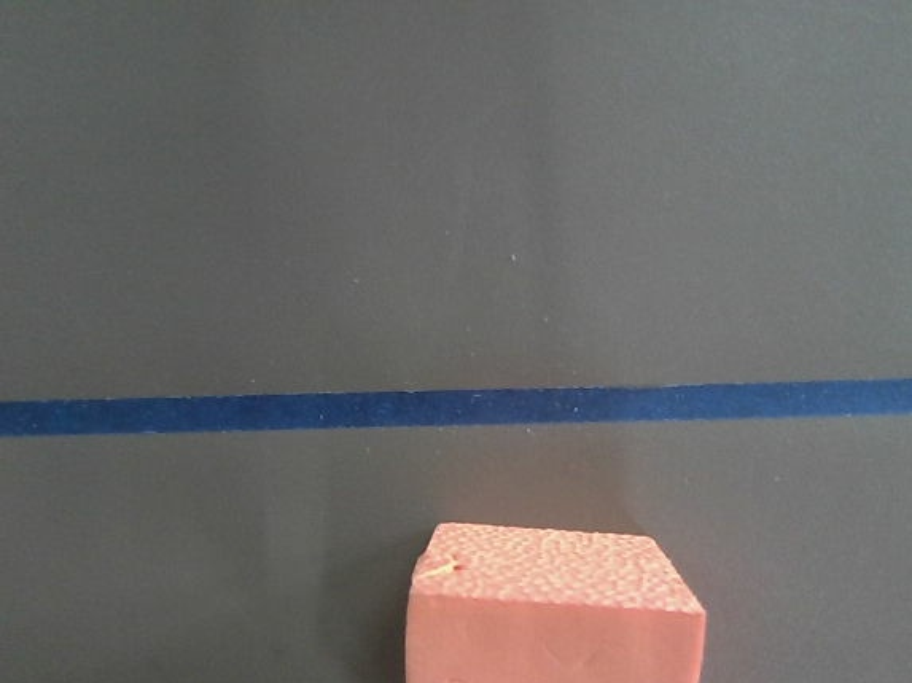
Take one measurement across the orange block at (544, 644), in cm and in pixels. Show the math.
Physical size ≈ 6.0 cm
Edge pixels: (406, 643), (702, 647)
Apparent size = √((702 - 406)² + (647 - 643)²) = 296 px
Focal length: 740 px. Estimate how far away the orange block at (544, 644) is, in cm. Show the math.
Depth = focal length × physical size / apparent size = 740 × 6.0 / 296 = 15.0 cm
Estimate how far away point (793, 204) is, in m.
0.205
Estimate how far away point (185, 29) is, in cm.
20.4
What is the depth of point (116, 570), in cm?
20.7
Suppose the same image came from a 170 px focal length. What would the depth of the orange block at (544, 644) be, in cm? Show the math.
Depth = focal length × physical size / apparent size = 170 × 6.0 / 296 = 3.4 cm
